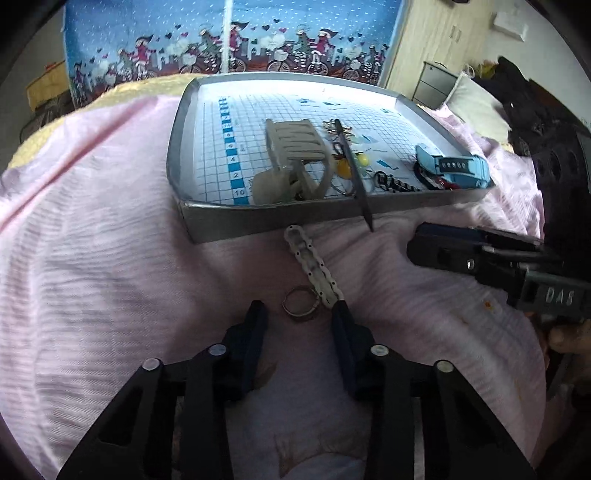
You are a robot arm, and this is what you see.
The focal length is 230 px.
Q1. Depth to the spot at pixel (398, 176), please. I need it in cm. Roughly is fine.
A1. The spot at pixel (398, 176) sits 20 cm from the camera.

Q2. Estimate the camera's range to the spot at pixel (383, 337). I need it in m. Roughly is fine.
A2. From the viewpoint of this photo, the spot at pixel (383, 337) is 0.10 m away.

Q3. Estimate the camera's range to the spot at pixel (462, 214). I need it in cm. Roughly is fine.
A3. The spot at pixel (462, 214) appears at a camera distance of 18 cm.

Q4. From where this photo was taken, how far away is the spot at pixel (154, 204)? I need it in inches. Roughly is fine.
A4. Along the camera's viewing axis, the spot at pixel (154, 204) is 5 in out.

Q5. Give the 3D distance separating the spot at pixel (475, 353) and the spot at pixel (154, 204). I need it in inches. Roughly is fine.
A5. The spot at pixel (475, 353) and the spot at pixel (154, 204) sit about 8 in from each other.

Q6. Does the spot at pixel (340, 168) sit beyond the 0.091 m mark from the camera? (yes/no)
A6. Yes.

